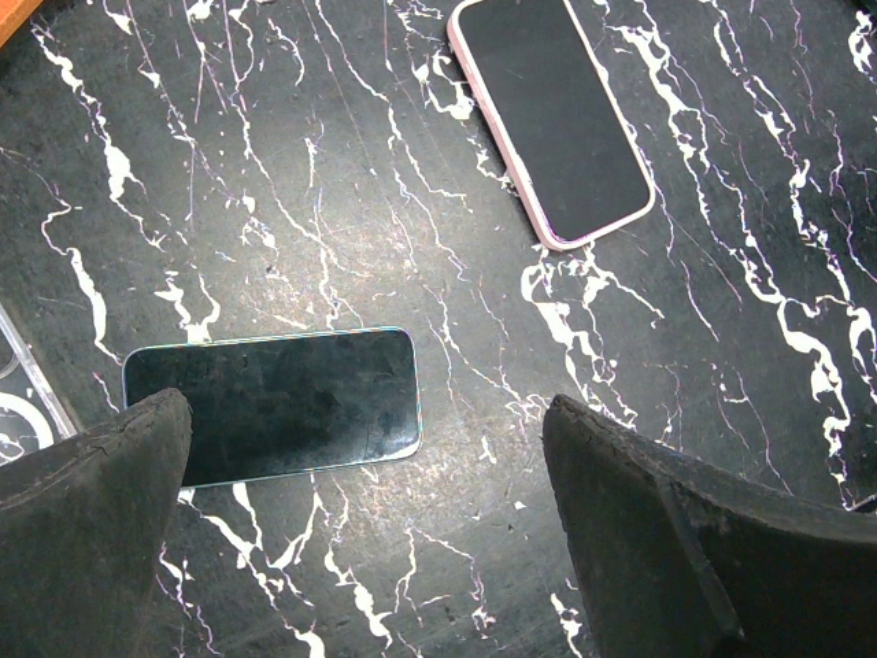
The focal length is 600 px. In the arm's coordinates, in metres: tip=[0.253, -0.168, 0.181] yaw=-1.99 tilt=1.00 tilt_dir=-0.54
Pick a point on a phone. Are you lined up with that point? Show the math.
Phone: pixel (520, 44)
Where the gripper would land if it went straight down: (312, 403)
Offset right in the picture: about 0.113 m
Offset up in the picture: about 0.201 m
Picture right, in the arm's axes = (cos(yaw), sin(yaw)) = (cos(-1.99), sin(-1.99)) = (-0.407, -0.913)
Picture up, in the arm's axes = (-sin(yaw), cos(yaw)) = (0.913, -0.407)
Move = offset right * picture right + offset up * picture up = 0.113 * (-0.407, -0.913) + 0.201 * (0.913, -0.407) = (0.138, -0.185) m
Goal = tip + move = (0.253, -0.168) + (0.138, -0.185) = (0.391, -0.353) m
Length of the move = sqrt(0.138^2 + (-0.185)^2) = 0.231 m
Lined up (within 0.02 m)? 0.231 >= 0.02, so no
